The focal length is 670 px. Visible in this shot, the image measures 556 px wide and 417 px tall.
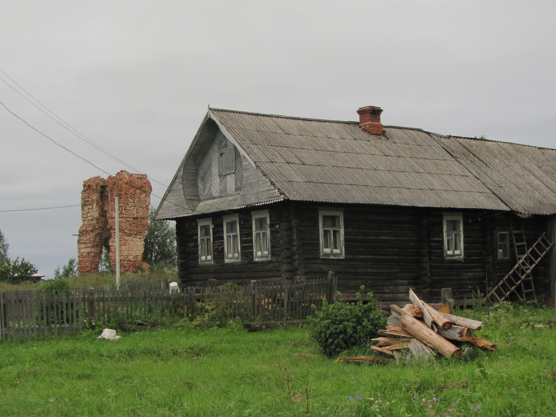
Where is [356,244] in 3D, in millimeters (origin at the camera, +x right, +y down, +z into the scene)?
(2149, 971, 18281)

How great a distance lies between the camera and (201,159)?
21.3 metres

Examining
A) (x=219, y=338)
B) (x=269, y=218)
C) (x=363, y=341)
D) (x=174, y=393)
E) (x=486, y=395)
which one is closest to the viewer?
(x=486, y=395)

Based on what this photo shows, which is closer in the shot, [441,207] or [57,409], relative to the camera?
[57,409]

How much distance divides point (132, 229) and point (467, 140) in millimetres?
17368

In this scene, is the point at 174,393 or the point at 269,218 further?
the point at 269,218

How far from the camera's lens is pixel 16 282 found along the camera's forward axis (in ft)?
127

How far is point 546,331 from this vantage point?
443 inches

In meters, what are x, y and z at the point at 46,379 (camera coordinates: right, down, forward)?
(-3.29, 2.42, 9.58)

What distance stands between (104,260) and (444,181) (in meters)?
27.1

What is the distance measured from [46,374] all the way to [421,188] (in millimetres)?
12774

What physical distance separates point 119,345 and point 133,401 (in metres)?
4.63

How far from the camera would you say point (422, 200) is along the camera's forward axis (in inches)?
749

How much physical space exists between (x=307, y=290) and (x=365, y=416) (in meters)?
9.00

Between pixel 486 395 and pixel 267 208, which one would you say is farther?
pixel 267 208

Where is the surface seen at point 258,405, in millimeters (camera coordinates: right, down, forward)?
(-206, 2100, 7152)

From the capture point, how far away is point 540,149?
2822 centimetres

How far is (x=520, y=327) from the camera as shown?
11912mm

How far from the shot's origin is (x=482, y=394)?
685cm

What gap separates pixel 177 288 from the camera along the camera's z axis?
1991 cm

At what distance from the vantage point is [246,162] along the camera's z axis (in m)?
18.2

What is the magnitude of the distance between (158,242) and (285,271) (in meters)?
35.5

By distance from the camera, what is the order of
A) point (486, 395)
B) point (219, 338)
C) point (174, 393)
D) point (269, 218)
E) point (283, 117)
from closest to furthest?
point (486, 395) < point (174, 393) < point (219, 338) < point (269, 218) < point (283, 117)
